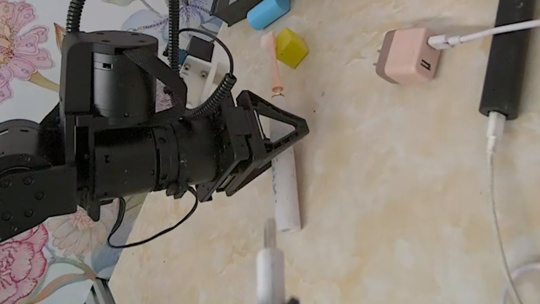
1. From the camera's point of view, which is nearer: the pink adapter or the white plug?
white plug
2. Verify: width of the pink adapter > 20 millimetres? Answer yes or no.
Yes.
3. I want to know how far the black toothbrush is from the camera. Report lengths in millimeters. Leave out the unit.
316
